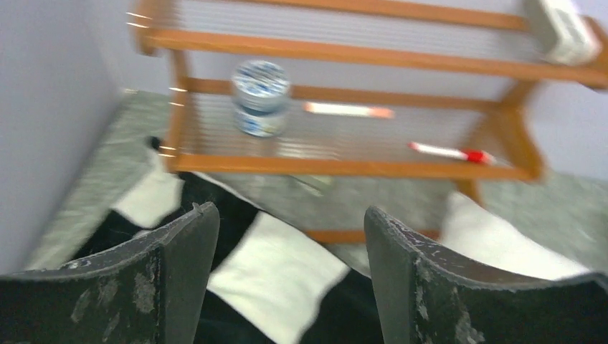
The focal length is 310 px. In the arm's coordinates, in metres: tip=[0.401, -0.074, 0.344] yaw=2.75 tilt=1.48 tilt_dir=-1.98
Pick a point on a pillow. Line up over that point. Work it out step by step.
Pillow: at (480, 236)
Going straight down, the gripper lands at: (259, 319)
Gap right in the picture ≈ 0.264 m
Gap up in the picture ≈ 0.085 m
Picture right, in the arm's axes = (cos(yaw), sin(yaw)) = (cos(2.75), sin(2.75)) = (-0.924, 0.382)
Picture up, in the arm's axes = (-sin(yaw), cos(yaw)) = (-0.382, -0.924)
Move = gap right × picture right + gap up × picture up = 0.264 × (-0.924, 0.382) + 0.085 × (-0.382, -0.924) = (-0.276, 0.022) m
Goal = tip + move = (0.401, -0.074) + (-0.276, 0.022) = (0.125, -0.052) m
Length of the move = √((-0.276)² + 0.022²) = 0.277 m
Lined up before the move (within 0.02 m)? 0.277 ≥ 0.02, so no
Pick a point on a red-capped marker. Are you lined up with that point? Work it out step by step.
Red-capped marker: at (474, 155)
Going straight down, the gripper lands at: (259, 319)
Gap right in the picture ≈ 0.264 m
Gap up in the picture ≈ 0.186 m
Picture right, in the arm's axes = (cos(yaw), sin(yaw)) = (cos(2.75), sin(2.75)) = (-0.924, 0.382)
Picture up, in the arm's axes = (-sin(yaw), cos(yaw)) = (-0.382, -0.924)
Move = gap right × picture right + gap up × picture up = 0.264 × (-0.924, 0.382) + 0.186 × (-0.382, -0.924) = (-0.315, -0.071) m
Goal = tip + move = (0.401, -0.074) + (-0.315, -0.071) = (0.086, -0.145) m
Length of the move = √((-0.315)² + (-0.071)²) = 0.323 m
Lined up (within 0.02 m)? 0.323 ≥ 0.02, so no
